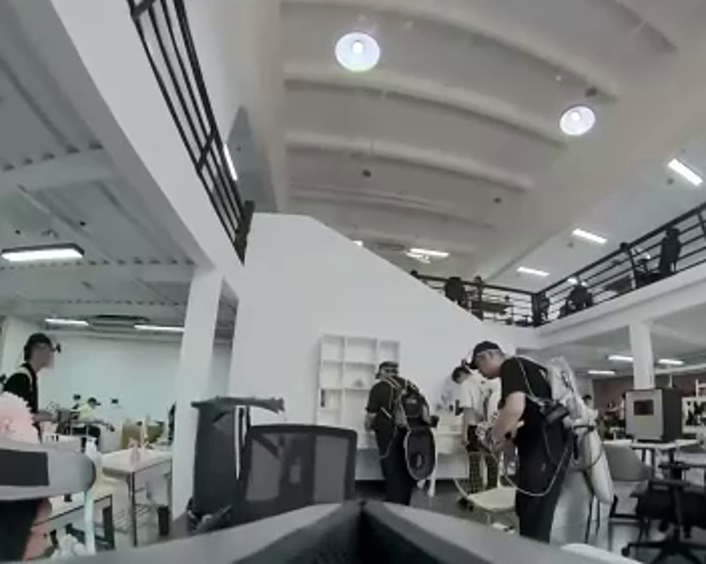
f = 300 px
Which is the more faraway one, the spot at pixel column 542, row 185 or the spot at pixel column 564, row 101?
The spot at pixel column 542, row 185
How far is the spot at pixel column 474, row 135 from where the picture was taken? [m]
Approx. 6.33 metres
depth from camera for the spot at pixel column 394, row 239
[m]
Approx. 9.86 metres
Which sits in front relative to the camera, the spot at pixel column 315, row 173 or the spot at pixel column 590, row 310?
The spot at pixel column 590, row 310
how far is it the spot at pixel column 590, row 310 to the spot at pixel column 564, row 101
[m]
Approx. 4.12 metres
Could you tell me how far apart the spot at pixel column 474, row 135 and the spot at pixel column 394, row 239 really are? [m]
Approx. 4.22 metres
